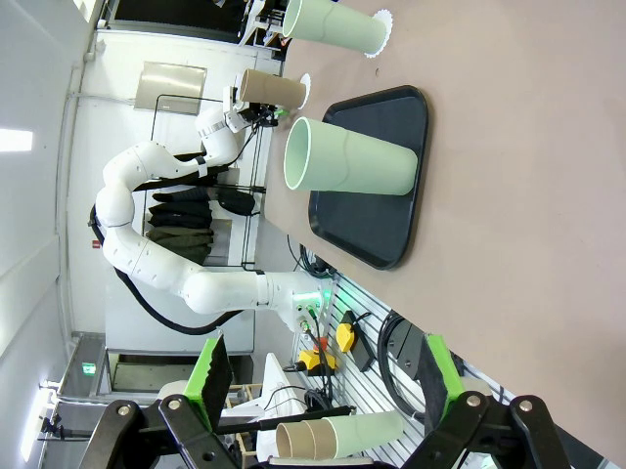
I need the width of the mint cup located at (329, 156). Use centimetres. 7 cm wide.
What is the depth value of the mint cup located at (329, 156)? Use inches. Maybe 15 in.
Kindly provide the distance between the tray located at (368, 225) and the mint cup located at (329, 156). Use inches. They're about 8 in apart.
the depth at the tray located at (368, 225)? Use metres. The tray located at (368, 225) sits about 0.56 m away.
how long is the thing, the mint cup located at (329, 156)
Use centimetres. About 17 cm, I think.
